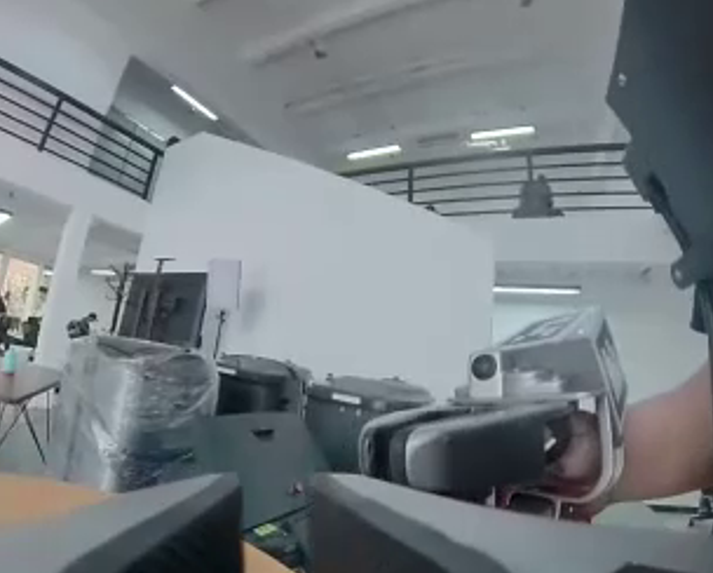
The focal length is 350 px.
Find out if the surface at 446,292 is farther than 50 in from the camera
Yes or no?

Yes.

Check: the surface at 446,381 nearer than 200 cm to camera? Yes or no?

No.

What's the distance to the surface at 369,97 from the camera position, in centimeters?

Around 845 cm.

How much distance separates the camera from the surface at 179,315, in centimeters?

Around 371 cm.

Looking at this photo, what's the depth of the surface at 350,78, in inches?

Around 310 in.

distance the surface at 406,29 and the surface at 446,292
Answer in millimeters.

Around 6229 mm.

